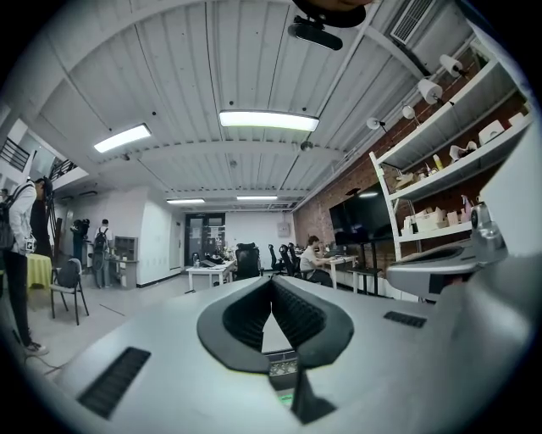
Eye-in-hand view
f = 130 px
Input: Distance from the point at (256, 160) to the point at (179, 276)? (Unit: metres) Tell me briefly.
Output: About 4.72 metres, straight-line.
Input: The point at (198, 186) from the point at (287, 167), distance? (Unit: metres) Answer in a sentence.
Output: I get 2.65 metres.
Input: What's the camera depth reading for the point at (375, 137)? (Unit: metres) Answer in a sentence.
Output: The camera is 1.52 metres from the point at (375, 137).
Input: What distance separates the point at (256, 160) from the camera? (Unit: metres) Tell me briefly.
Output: About 2.69 metres from the camera.
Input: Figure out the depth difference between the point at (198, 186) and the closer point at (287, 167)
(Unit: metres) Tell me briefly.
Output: Roughly 0.53 metres farther from the camera.
